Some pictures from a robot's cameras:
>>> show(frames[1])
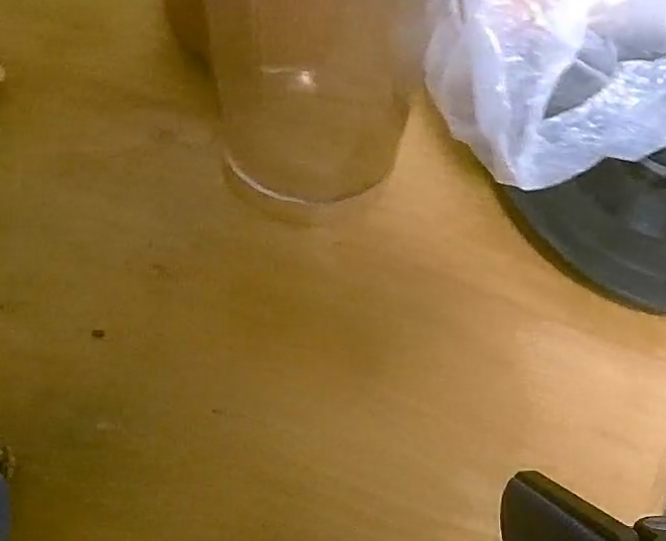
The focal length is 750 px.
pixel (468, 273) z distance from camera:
0.29m
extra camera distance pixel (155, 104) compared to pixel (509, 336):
0.04m
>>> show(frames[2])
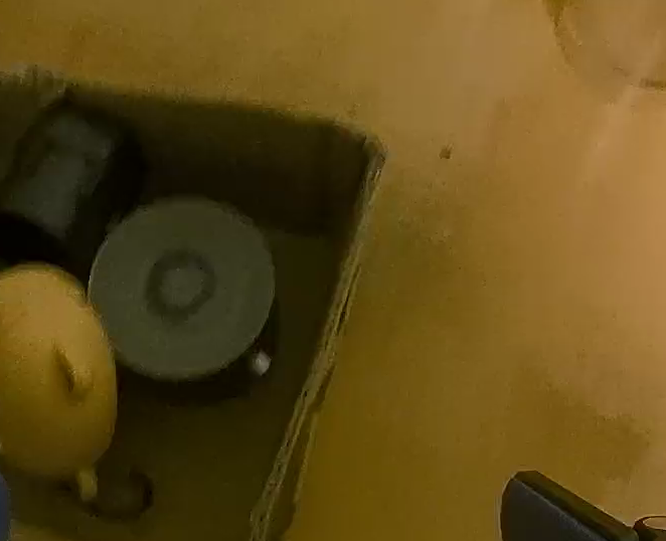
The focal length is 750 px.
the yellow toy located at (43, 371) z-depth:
0.19m
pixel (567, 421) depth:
0.26m
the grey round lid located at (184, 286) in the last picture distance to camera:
0.23m
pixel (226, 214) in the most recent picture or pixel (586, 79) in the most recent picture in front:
pixel (226, 214) in the most recent picture
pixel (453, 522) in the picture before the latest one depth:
0.25m
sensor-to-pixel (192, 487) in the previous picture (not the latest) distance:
0.25m
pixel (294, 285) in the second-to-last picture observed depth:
0.29m
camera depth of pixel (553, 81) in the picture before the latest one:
0.27m
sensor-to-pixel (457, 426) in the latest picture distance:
0.26m
